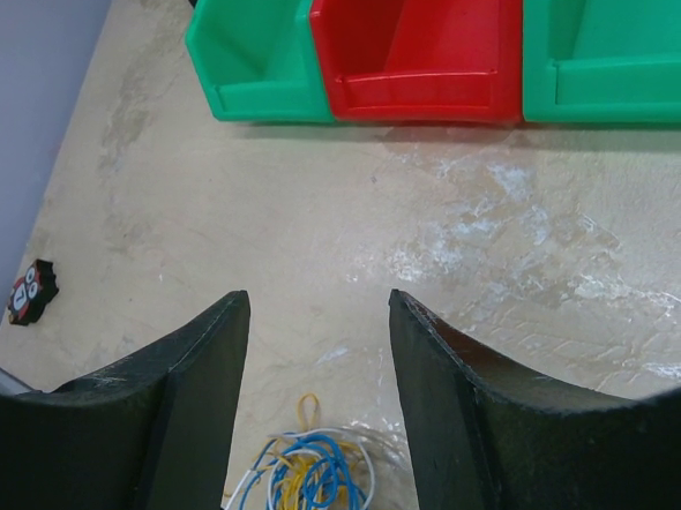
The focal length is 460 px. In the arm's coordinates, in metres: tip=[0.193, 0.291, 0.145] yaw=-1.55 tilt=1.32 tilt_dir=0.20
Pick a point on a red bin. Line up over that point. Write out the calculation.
Red bin: at (418, 42)
Where the gripper would land: (454, 353)
Error right in the image ≈ 0.004 m
Error up in the image ≈ 0.209 m
Image right, in the arm's axes = (cos(yaw), sin(yaw)) = (cos(-1.55), sin(-1.55)) = (0.021, -1.000)
Image up, in the arm's axes = (-sin(yaw), cos(yaw)) = (1.000, 0.021)
Move = error right · image right + error up · image up = 0.004 · (0.021, -1.000) + 0.209 · (1.000, 0.021) = (0.209, 0.000) m
Target = tip + move = (0.193, 0.291) + (0.209, 0.000) = (0.402, 0.291) m
Distance to move = √(0.209² + 0.000²) = 0.209 m
Lined up already (within 0.02 m)? 0.209 ≥ 0.02, so no
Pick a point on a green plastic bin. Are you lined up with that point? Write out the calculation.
Green plastic bin: at (248, 36)
Where the gripper would land: (454, 353)
Error right in the image ≈ -0.125 m
Error up in the image ≈ 0.263 m
Image right, in the arm's axes = (cos(yaw), sin(yaw)) = (cos(-1.55), sin(-1.55)) = (0.021, -1.000)
Image up, in the arm's axes = (-sin(yaw), cos(yaw)) = (1.000, 0.021)
Move = error right · image right + error up · image up = -0.125 · (0.021, -1.000) + 0.263 · (1.000, 0.021) = (0.260, 0.131) m
Target = tip + move = (0.193, 0.291) + (0.260, 0.131) = (0.453, 0.422) m
Distance to move = √(0.260² + 0.131²) = 0.291 m
Lined up (within 0.02 m)? 0.291 ≥ 0.02, so no
